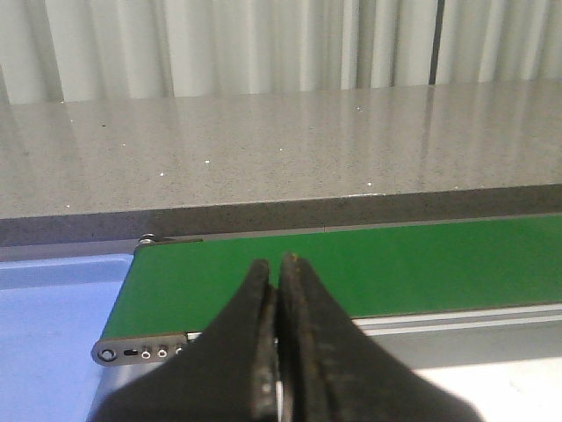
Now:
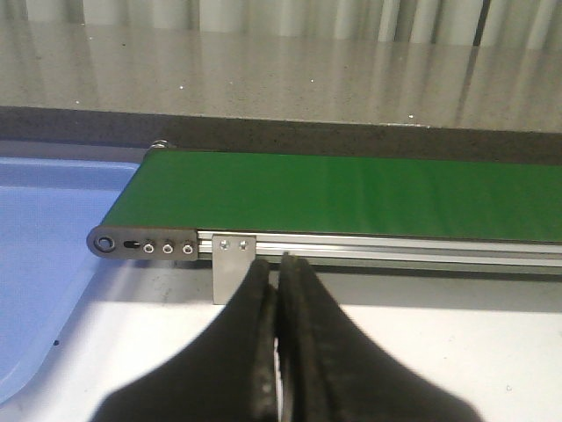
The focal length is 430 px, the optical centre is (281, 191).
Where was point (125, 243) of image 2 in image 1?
[125, 352]
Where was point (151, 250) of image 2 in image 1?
[148, 356]
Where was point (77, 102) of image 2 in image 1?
[68, 206]
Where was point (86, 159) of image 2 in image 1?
[80, 255]
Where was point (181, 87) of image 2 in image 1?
[161, 174]
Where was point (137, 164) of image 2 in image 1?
[128, 257]
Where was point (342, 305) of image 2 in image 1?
hidden
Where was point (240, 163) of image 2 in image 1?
[220, 251]
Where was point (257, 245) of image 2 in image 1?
hidden
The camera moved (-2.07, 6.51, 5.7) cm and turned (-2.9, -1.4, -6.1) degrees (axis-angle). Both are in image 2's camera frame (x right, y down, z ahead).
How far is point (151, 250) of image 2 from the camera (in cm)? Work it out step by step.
Same point in image 1: (148, 356)
Lens distortion: small
Corrected for the turn = (148, 356) rotated by (2.9, 1.4, 6.1) degrees = (146, 316)
Disparity in y = 316 - 250 = 66 px
Pixels from centre = 316 - 191 = 125 px
Depth = (focal length · move down - pixels from centre · move ahead) / disparity = (430 · 6.51 - 125 · 5.7) / 66 = (2799.3 - 712.5) / 66 = 2086.8 / 66 = 31.6 cm
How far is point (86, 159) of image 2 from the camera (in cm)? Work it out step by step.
Same point in image 1: (80, 255)
Lens distortion: small
Corrected for the turn = (80, 255) rotated by (2.9, 1.4, 6.1) degrees = (89, 212)
Disparity in y = 212 - 159 = 53 px
Pixels from centre = 212 - 191 = 21 px
Depth = (focal length · move down - pixels from centre · move ahead) / disparity = (430 · 6.51 - 21 · 5.7) / 53 = (2799.3 - 119.7) / 53 = 2679.6 / 53 = 50.6 cm
